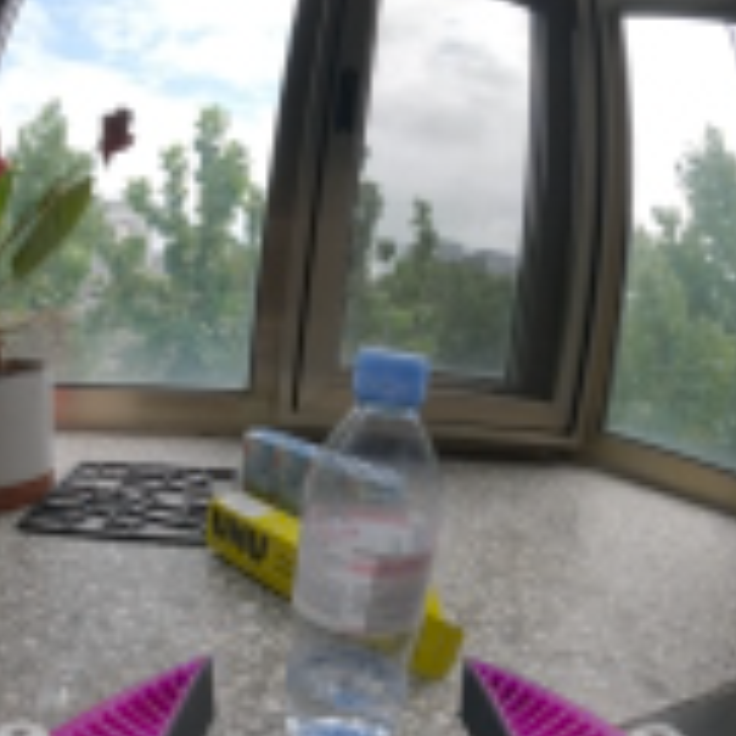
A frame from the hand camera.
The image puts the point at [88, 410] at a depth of eighty-four centimetres.
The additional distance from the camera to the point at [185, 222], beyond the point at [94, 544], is forty-three centimetres.
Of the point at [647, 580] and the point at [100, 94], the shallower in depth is the point at [647, 580].
